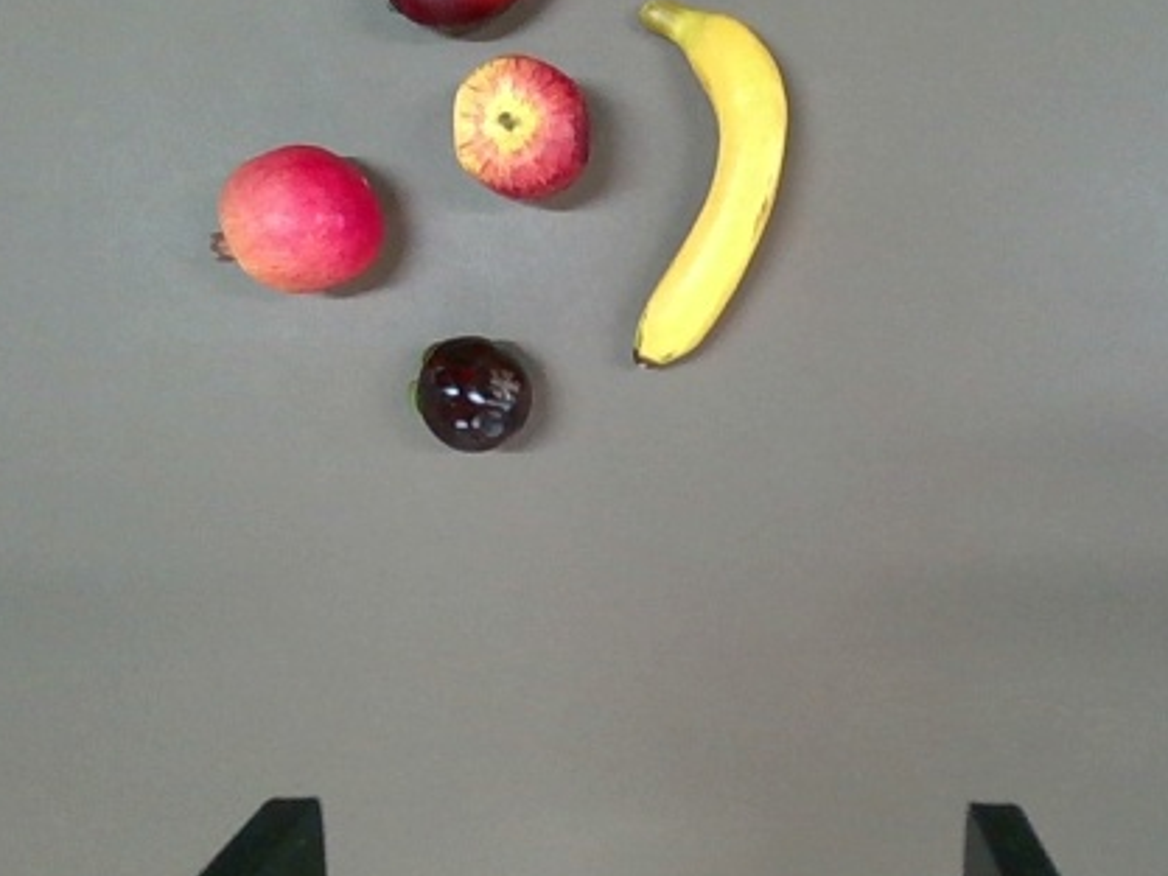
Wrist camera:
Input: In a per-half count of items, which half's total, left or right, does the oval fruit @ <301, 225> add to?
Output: left
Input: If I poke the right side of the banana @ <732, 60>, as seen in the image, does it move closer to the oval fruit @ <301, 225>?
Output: yes
